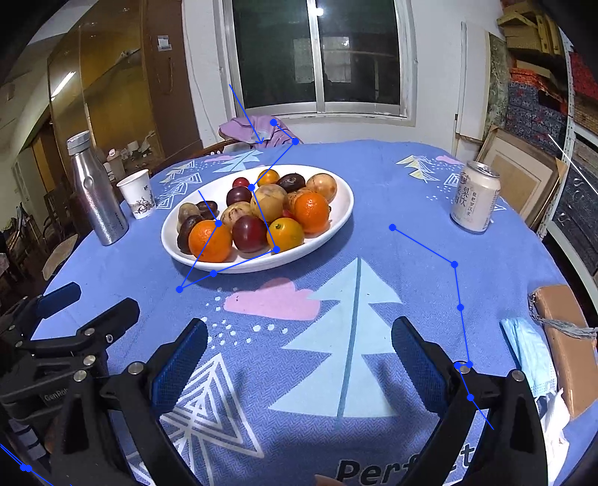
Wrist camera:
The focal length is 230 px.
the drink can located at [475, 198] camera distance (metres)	0.234
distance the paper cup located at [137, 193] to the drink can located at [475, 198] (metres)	0.556
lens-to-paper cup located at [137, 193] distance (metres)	0.349
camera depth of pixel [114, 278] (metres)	0.253
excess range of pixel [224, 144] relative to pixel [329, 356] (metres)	0.939
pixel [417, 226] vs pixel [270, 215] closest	pixel [270, 215]
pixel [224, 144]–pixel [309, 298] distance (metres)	1.177
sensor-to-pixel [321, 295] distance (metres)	0.213
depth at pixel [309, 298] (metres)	0.211
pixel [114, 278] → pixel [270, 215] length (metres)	0.251
